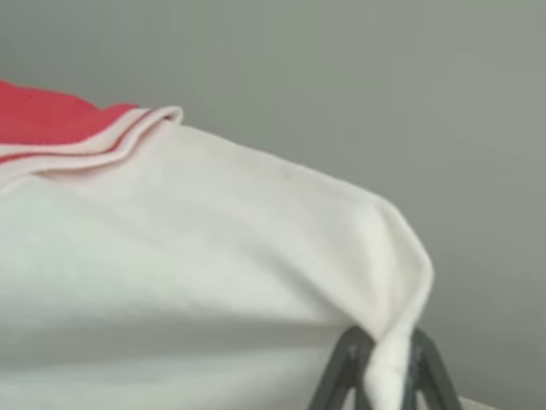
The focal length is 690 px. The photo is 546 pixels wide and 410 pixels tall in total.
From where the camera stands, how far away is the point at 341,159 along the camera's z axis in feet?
1.706

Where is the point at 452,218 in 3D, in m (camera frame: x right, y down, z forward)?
(0.138, 0.011, 0.515)

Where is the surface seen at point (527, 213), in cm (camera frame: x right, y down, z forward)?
(18.8, 0.6, 48.8)

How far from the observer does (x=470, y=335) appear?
0.576 metres

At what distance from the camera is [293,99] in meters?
0.507

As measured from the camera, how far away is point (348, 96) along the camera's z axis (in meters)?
0.489

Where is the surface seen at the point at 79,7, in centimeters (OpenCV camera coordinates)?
(-13.8, -14.2, 53.4)

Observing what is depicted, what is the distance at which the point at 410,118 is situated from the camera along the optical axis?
0.480 metres

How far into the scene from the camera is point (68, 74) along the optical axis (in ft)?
1.880

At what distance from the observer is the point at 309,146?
52.5 centimetres

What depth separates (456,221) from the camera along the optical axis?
0.516 metres

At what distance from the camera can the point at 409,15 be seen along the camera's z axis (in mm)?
439
